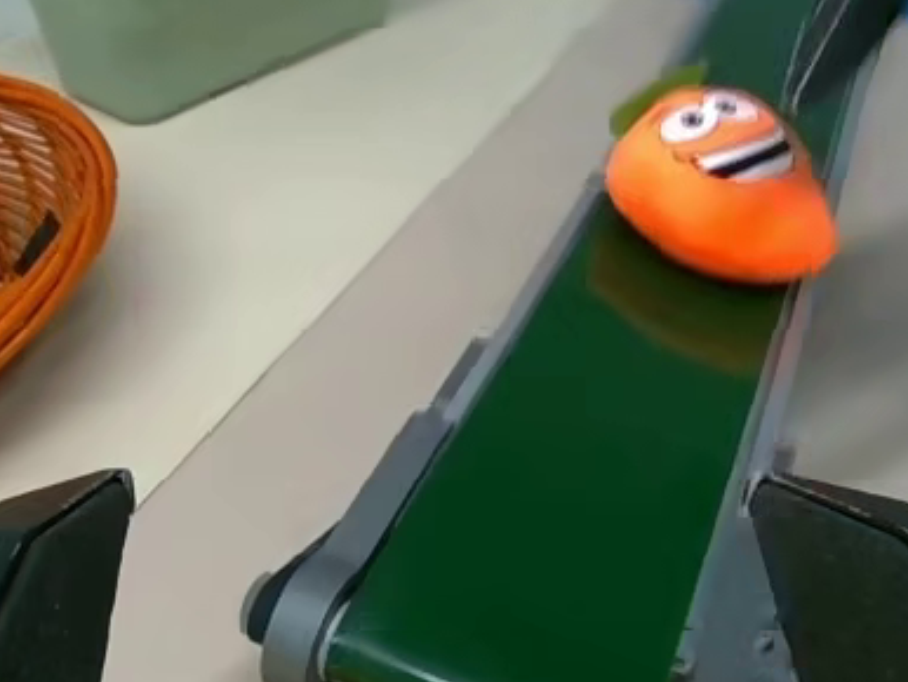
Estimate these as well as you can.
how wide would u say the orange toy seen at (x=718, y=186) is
85 millimeters

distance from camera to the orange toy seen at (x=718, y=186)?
318 millimeters

